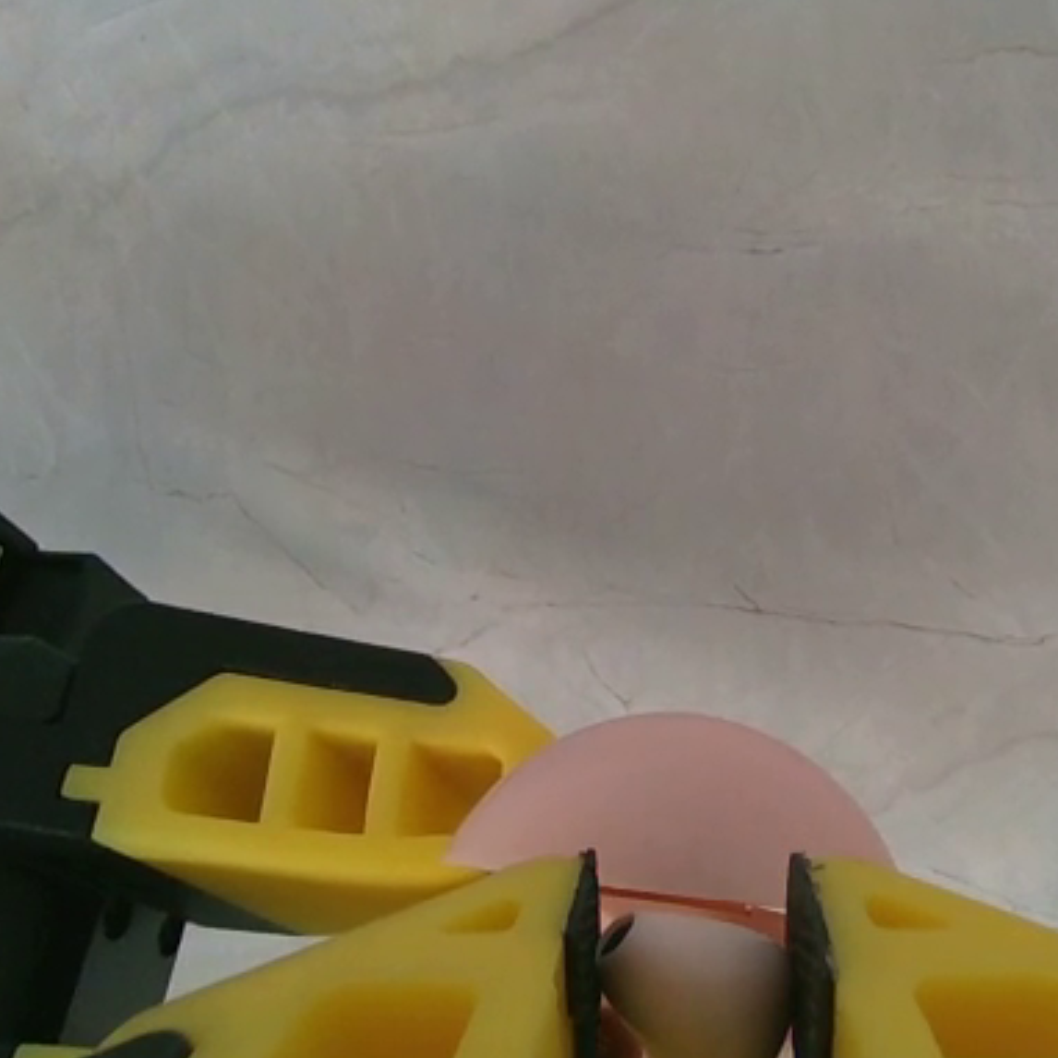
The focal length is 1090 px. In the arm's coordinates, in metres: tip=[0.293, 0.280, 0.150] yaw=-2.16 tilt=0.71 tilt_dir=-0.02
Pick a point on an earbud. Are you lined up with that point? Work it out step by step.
Earbud: pixel (696, 1031)
Spot straight below the gripper: (694, 915)
Gap right in the picture ≈ 0.002 m
Gap up in the picture ≈ -0.008 m
Picture right, in the arm's axes = (cos(yaw), sin(yaw)) = (cos(-2.16), sin(-2.16)) = (-0.556, -0.831)
Picture up, in the arm's axes = (-sin(yaw), cos(yaw)) = (0.831, -0.556)
Move = gap right · picture right + gap up · picture up = 0.002 · (-0.556, -0.831) + (-0.008) · (0.831, -0.556) = (-0.008, 0.003) m
New position = tip + move = (0.293, 0.280) + (-0.008, 0.003) = (0.285, 0.283) m
Distance to move = √((-0.008)² + 0.003²) = 0.009 m
Lined up (within 0.02 m)? 0.009 < 0.02, so yes
